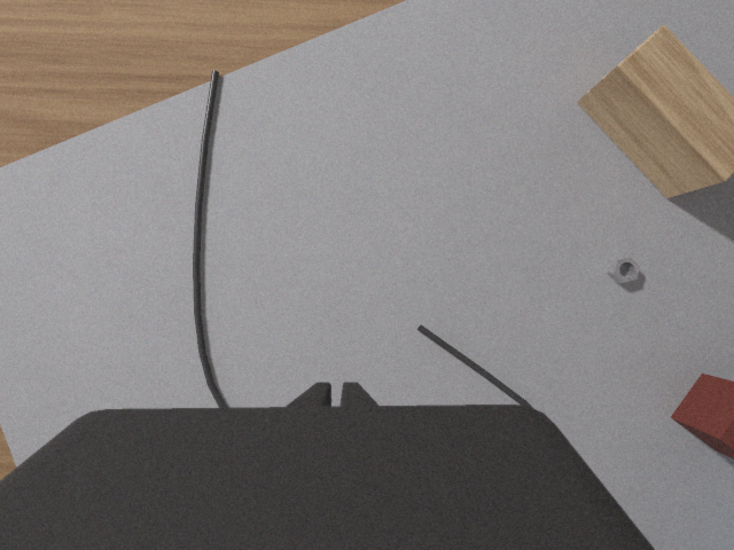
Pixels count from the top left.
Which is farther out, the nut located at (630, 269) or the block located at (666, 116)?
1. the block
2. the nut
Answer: 2. the nut
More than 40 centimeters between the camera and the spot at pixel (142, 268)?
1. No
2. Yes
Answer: 1. No
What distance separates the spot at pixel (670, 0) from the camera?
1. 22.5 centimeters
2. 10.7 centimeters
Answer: 1. 22.5 centimeters
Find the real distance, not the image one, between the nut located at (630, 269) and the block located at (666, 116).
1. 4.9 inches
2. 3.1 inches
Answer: 2. 3.1 inches
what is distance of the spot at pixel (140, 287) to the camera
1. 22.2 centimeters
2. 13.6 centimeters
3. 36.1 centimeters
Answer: 1. 22.2 centimeters
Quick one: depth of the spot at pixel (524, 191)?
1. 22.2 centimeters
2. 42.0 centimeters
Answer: 1. 22.2 centimeters
